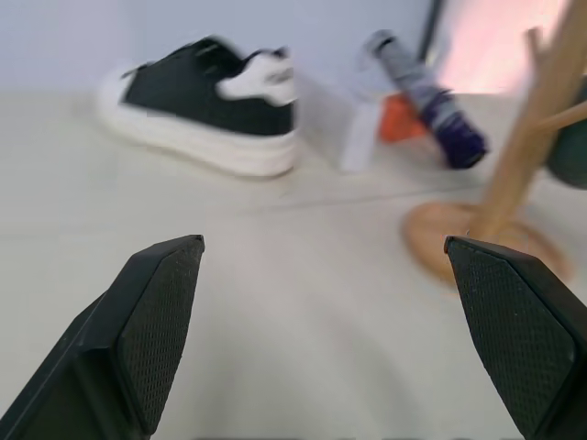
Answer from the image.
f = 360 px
Q: How far does the camera sit from the spot at x=400, y=241? Measure in centimetres. Tell me briefly.
A: About 30.6 cm from the camera.
Q: How far does the camera sit from the spot at x=519, y=267? Measure in centimetres. Tell me briefly.
A: About 7.4 cm from the camera.
Q: How far does the camera sit from the spot at x=557, y=311? Measure in centimetres. Tell me briefly.
A: About 6.2 cm from the camera.
Q: How far does the camera sit from the spot at x=275, y=191? Measure in centimetres. Tell me briefly.
A: About 34.7 cm from the camera.
Q: How far does the camera sit from the spot at x=164, y=277? Measure in centimetres. Tell me briefly.
A: About 7.5 cm from the camera.
Q: How far does the camera sit from the spot at x=326, y=142? Measure in centimetres. Tell me briefly.
A: About 41.5 cm from the camera.
Q: If I'm looking through this camera, how far away is the spot at x=541, y=316? Measure in centimetres. Tell me briefly.
A: About 6.5 cm.
